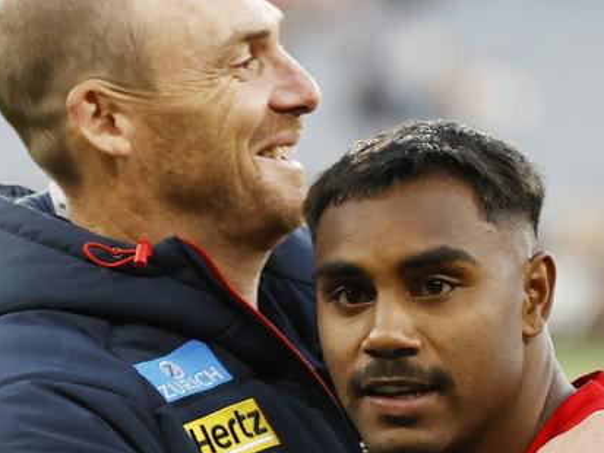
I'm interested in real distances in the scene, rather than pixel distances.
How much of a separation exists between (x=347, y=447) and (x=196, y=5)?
0.98 m

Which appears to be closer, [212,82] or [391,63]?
[212,82]

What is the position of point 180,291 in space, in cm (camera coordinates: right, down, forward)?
(-24, 13, 667)

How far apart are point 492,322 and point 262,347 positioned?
1141mm

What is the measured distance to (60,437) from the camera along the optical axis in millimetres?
5759

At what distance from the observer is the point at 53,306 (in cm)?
642

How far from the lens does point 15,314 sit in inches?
251

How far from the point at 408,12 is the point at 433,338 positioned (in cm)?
4171

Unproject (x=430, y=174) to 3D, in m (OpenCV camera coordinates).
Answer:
(0.22, -0.09, 5.78)

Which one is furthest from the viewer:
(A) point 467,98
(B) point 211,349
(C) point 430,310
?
(A) point 467,98

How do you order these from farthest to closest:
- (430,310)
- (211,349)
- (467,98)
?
(467,98) > (211,349) > (430,310)

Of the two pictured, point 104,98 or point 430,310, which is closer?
point 430,310

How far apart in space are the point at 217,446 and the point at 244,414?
215 millimetres

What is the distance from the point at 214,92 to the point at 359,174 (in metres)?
1.17

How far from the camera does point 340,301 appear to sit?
597 centimetres

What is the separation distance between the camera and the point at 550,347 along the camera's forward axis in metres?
6.08

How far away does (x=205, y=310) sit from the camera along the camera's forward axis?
22.0 ft

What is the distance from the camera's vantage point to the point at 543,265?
594cm

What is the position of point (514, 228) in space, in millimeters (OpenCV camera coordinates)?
(359, 4, 5838)

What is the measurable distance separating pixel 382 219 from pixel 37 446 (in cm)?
69

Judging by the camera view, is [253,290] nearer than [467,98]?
Yes

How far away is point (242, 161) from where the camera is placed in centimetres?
708

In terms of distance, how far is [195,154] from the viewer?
7087mm
